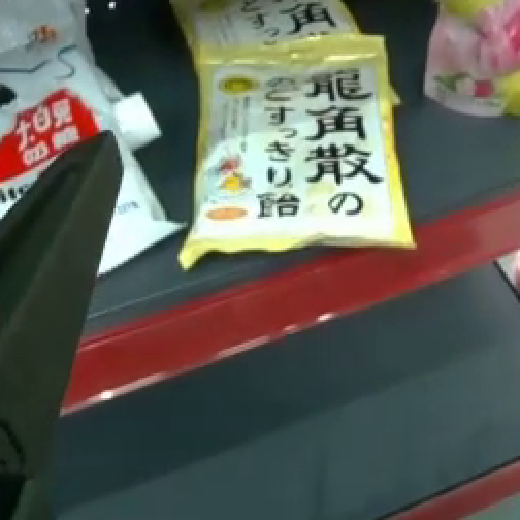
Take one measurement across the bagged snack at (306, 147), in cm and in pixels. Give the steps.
Physical size ≈ 12.0 cm
Opposite edges: (199, 157), (393, 139)
Size in pixels = √((393 − 199)² + (157 − 139)²) = 195 px
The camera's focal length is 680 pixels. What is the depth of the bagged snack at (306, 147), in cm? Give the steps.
Distance = focal length × physical size ÷ size in pixels = 680 × 12.0 ÷ 195 = 41.8 cm
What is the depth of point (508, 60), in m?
0.444
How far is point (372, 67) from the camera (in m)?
0.476
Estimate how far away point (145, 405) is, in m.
0.747
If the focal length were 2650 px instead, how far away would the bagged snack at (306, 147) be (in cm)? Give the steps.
Distance = focal length × physical size ÷ size in pixels = 2650 × 12.0 ÷ 195 = 163.1 cm
